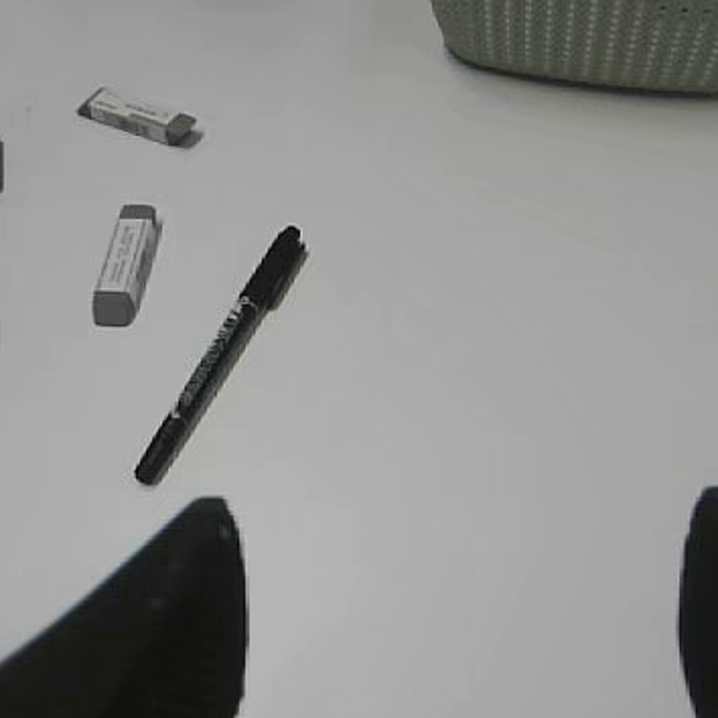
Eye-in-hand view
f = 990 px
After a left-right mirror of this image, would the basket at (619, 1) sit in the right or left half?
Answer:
Left.
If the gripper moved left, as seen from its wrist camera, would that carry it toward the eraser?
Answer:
Yes.
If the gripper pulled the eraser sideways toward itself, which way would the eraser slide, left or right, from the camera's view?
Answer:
Right.
